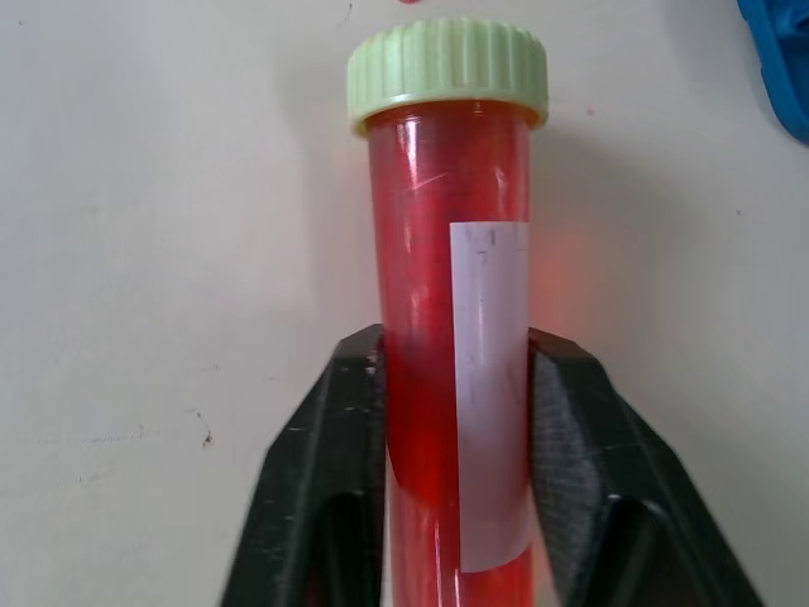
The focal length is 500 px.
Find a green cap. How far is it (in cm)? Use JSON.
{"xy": [439, 60], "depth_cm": 7.5}
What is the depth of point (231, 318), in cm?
9.9
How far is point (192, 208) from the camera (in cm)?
9.9
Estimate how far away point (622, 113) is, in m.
0.110
